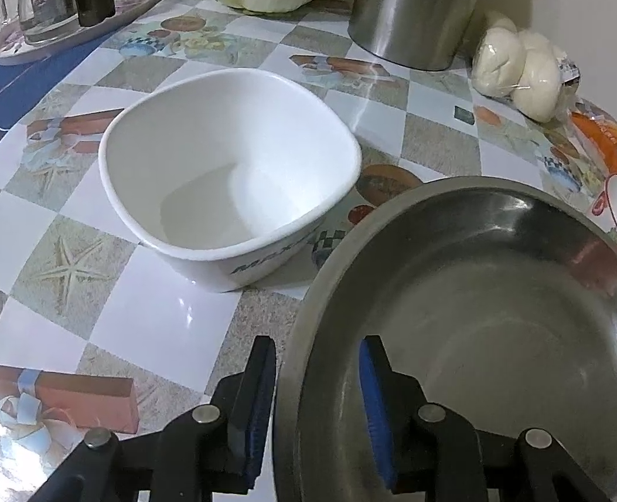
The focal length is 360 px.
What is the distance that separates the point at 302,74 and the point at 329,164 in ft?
0.538

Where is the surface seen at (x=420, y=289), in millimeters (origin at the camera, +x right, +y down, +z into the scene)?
(52, 18, 160)

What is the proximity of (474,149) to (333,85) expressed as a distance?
129 millimetres

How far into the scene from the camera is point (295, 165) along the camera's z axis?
20.0 centimetres

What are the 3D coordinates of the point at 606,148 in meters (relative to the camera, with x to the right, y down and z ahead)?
(0.322, -0.112, 0.277)

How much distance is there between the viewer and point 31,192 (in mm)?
190

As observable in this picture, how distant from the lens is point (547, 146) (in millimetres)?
294

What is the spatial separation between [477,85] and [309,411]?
1.141 ft

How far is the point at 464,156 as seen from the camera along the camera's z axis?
25.6cm

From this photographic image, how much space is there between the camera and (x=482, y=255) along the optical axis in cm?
17.1

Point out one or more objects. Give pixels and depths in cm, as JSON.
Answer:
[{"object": "square white bowl", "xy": [228, 180], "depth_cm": 21.2}]

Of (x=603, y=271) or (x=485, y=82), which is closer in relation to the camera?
(x=603, y=271)

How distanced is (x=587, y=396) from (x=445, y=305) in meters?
0.111

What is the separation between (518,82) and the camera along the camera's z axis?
11.42 inches

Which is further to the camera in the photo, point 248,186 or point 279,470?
point 248,186

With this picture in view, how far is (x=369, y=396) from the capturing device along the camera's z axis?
9.3 cm

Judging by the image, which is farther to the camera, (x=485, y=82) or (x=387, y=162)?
(x=485, y=82)

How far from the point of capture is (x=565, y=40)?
1.104 feet
